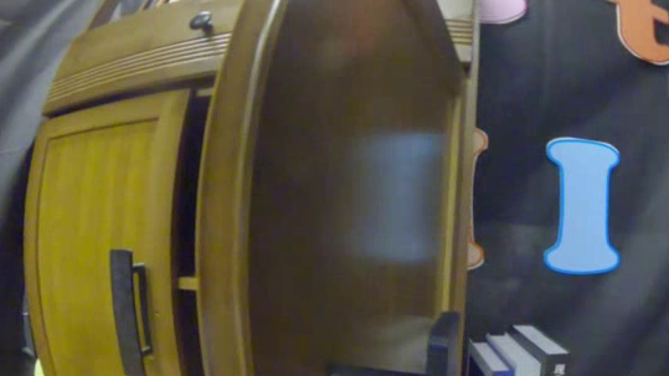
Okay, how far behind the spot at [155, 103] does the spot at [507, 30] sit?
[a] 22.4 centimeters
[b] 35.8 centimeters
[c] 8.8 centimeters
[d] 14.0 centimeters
[a] 22.4 centimeters
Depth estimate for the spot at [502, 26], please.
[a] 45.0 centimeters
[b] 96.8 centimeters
[a] 45.0 centimeters
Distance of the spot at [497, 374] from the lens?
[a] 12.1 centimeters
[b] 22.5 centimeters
[b] 22.5 centimeters
